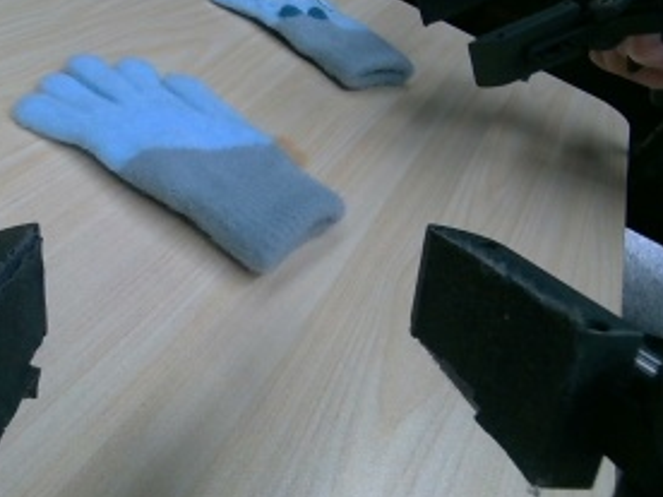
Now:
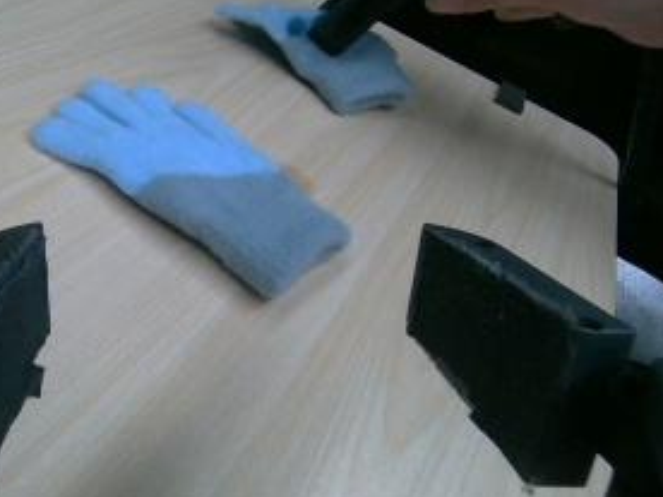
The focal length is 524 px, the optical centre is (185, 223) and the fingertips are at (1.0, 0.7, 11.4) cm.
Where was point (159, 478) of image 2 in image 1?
[142, 459]
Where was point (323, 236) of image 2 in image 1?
[315, 209]
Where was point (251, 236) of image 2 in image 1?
[239, 210]
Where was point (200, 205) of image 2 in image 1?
[187, 179]
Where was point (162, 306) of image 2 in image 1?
[147, 283]
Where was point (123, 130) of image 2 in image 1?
[109, 105]
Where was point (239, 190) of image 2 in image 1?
[228, 164]
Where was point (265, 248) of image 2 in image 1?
[254, 222]
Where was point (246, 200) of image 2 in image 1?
[235, 173]
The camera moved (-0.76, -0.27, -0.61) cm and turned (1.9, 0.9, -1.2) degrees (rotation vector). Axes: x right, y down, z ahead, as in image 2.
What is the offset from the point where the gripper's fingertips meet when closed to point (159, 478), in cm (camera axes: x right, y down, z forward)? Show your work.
Match in image 1: (142, 459)
Lens distortion: small
With the camera's turn undone = (142, 459) rotated by (-1.9, -0.9, 1.2) degrees = (128, 480)
Disparity in x = 128 − 159 = -31 px
Pixels from centre = 128 − 185 = -57 px
Depth = (focal length × move right − pixels from centre × move ahead) / disparity = (524 × (-0.76) − (-57) × (-0.61)) / (-31) = (-398.24 − 34.77) / (-31) = -433.01 / (-31) = 14.0 cm
Right of the camera = (x − centre x) × depth / focal length = (159 − 185) × 14.0 / 524 = -0.7 cm
Down from the camera = (y − centre y) × depth / focal length = (478 − 223) × 14.0 / 524 = 6.8 cm
Offset = (right, down, depth) − fingertips = (-0.7, 6.8, 14.0) − (1.0, 0.7, 11.4) = (-1.7, 6.1, 2.6) cm
Would closing now pinch that exact spot? no
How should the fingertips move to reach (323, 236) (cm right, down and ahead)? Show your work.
Match in image 1: (315, 209)
Lens distortion: small
With the camera's turn undone = (315, 209) rotated by (-1.9, -0.9, 1.2) degrees = (306, 229)
Disparity in x = 306 − 323 = -17 px
Pixels from centre = 306 − 185 = 121 px
Depth = (focal length × move right − pixels from centre × move ahead) / disparity = (524 × (-0.76) − 121 × (-0.61)) / (-17) = (-398.24 − (-73.81)) / (-17) = -324.43 / (-17) = 19.1 cm
Right of the camera = (x − centre x) × depth / focal length = (323 − 185) × 19.1 / 524 = 5.0 cm
Down from the camera = (y − centre y) × depth / focal length = (236 − 223) × 19.1 / 524 = 0.5 cm
Offset = (right, down, depth) − fingertips = (5.0, 0.5, 19.1) − (1.0, 0.7, 11.4) = (4.0, -0.2, 7.7) cm
Would closing now pinch that exact spot? no
